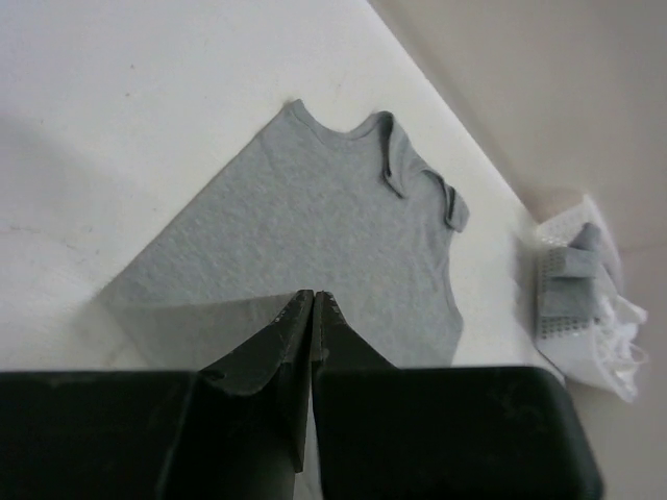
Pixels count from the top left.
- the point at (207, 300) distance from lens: 312 mm
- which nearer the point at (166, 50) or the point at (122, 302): the point at (122, 302)
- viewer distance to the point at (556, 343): 695 mm
